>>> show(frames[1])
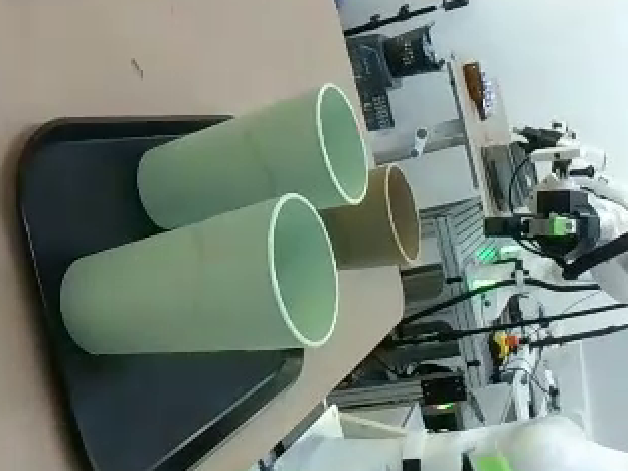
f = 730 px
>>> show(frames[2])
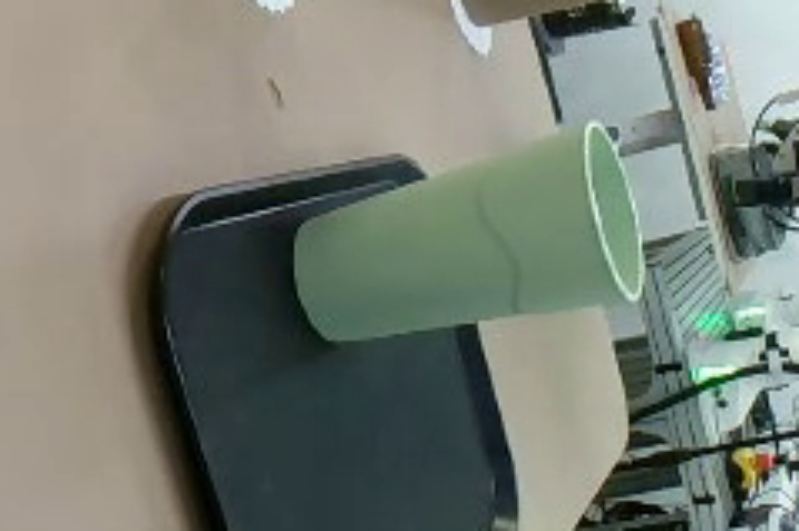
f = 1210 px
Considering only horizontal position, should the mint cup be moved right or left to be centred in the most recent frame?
left
